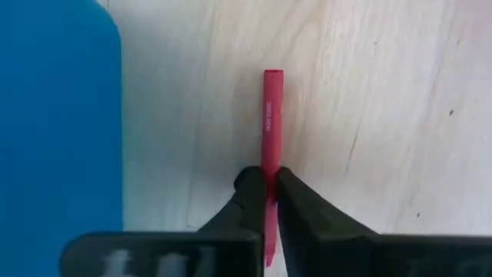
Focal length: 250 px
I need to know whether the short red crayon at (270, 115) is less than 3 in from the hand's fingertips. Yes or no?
Yes.
